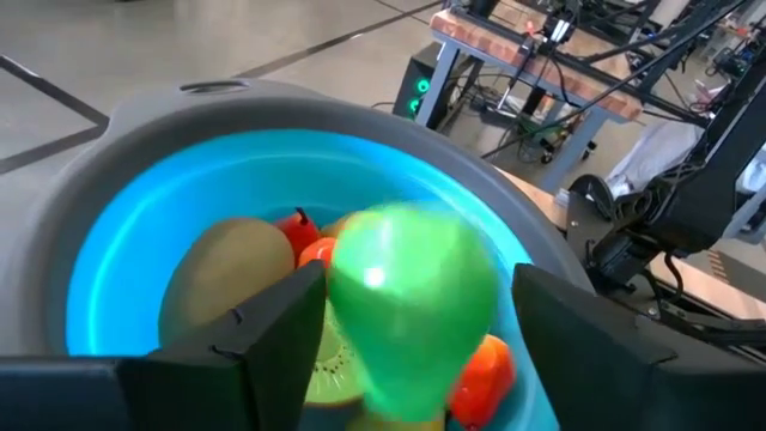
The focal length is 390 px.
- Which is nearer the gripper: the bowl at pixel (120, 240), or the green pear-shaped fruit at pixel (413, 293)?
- The green pear-shaped fruit, it's closer.
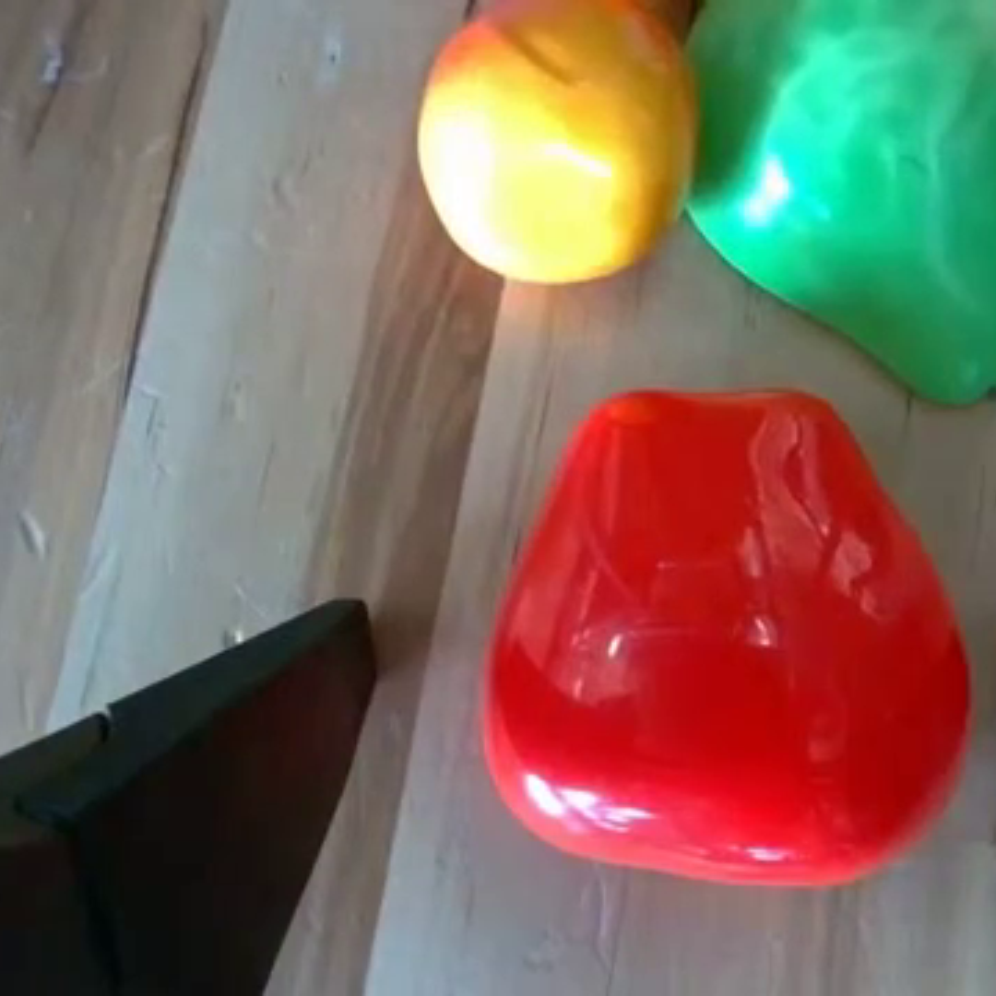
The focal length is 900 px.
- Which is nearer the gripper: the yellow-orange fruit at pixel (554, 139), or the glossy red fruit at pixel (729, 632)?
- The glossy red fruit, it's closer.
